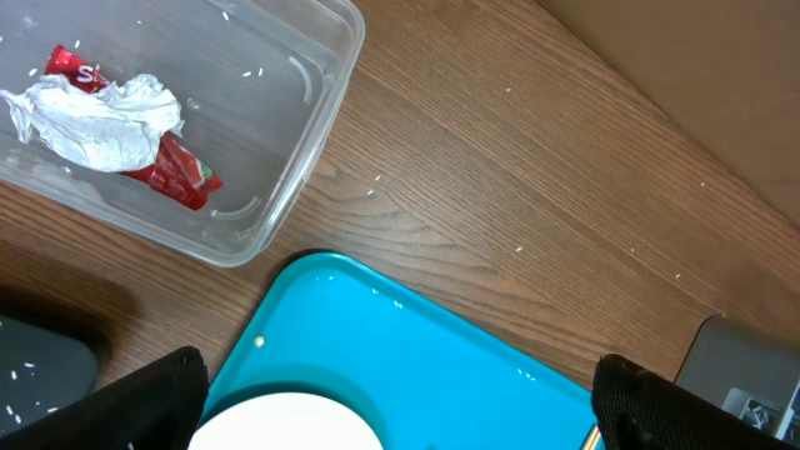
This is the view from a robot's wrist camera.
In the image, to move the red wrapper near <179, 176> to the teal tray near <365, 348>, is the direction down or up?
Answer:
Down.
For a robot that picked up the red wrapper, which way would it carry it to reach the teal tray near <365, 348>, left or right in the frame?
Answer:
Right.
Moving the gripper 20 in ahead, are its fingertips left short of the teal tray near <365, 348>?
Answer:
Nope.
